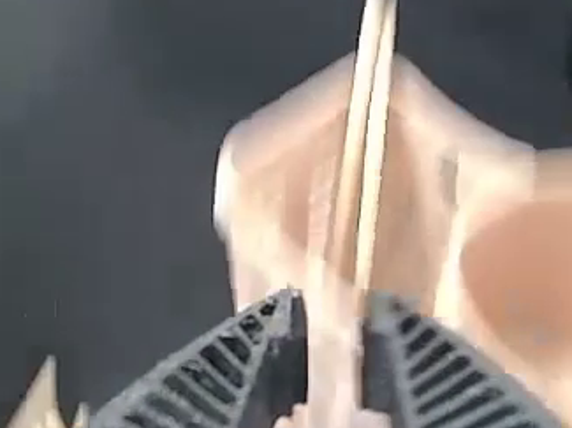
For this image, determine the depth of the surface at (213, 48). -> Approximately 44.4 centimetres.
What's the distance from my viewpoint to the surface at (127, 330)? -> Approximately 36.2 centimetres.
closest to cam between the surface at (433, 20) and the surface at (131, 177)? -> The surface at (131, 177).
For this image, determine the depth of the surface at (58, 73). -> Approximately 43.5 centimetres.
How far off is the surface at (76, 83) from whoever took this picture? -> Approximately 43.1 centimetres.
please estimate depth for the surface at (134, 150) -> Approximately 41.0 centimetres.
